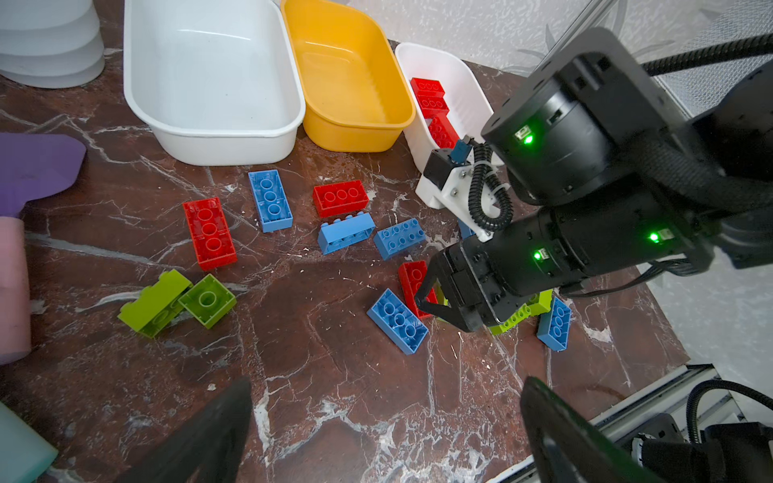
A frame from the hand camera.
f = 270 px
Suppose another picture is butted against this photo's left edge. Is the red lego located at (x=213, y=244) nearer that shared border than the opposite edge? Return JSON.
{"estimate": "yes"}
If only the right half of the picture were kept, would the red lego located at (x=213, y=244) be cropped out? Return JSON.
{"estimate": "yes"}
